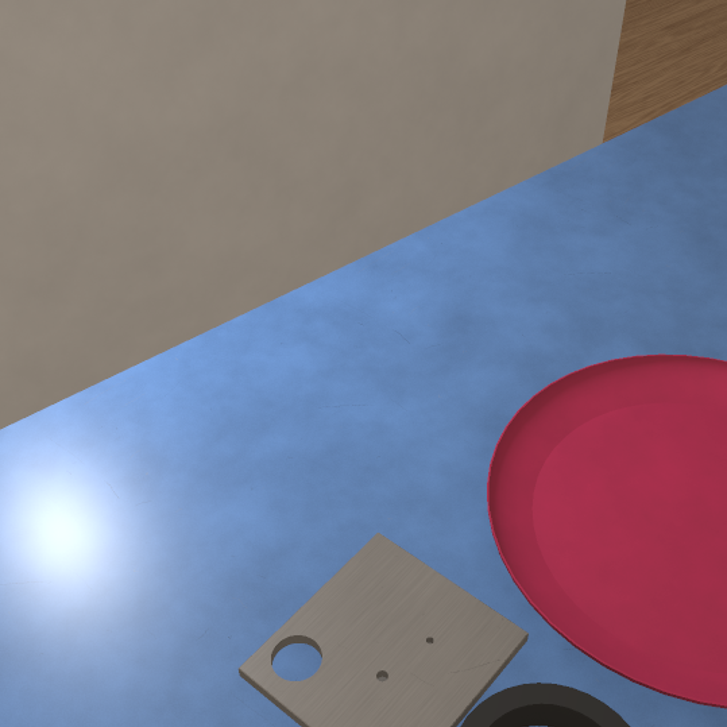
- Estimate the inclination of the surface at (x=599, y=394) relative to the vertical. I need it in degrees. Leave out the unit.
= 69
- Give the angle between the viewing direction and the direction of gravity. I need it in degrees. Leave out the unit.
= 46
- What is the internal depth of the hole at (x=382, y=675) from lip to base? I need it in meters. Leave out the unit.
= 0.007
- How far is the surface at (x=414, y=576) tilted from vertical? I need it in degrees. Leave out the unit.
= 90
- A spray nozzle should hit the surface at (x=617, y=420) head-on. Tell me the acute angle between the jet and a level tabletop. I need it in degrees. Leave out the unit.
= 90
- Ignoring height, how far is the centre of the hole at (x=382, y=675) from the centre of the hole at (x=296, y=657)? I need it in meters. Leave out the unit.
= 0.048
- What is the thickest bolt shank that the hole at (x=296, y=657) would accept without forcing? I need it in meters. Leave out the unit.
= 0.028
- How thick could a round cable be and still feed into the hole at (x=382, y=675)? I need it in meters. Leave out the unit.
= 0.007
